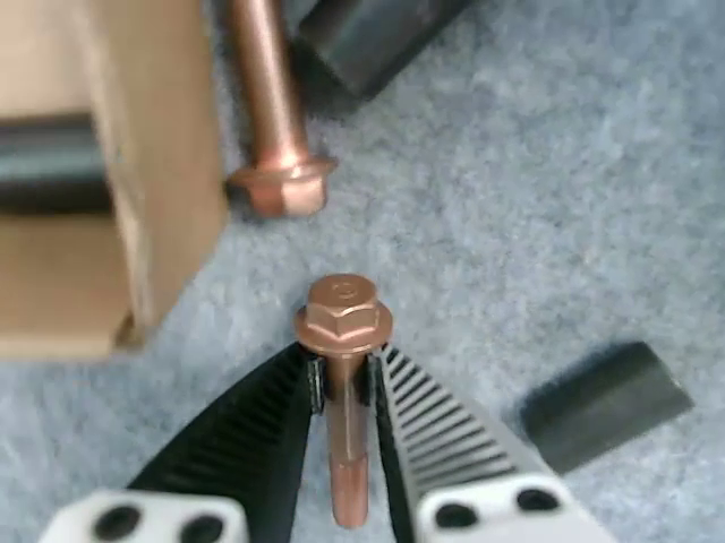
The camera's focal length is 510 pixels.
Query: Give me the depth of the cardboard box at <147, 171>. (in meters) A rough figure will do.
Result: It's 0.07 m away.
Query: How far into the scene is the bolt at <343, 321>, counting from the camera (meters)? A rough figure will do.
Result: Around 0.11 m.
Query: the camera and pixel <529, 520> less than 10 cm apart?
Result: Yes
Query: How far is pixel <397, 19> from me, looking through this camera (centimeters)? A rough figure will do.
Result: The depth is 9 cm.
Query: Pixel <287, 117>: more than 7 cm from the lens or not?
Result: Yes
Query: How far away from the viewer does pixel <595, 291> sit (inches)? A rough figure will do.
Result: That's 5 in.
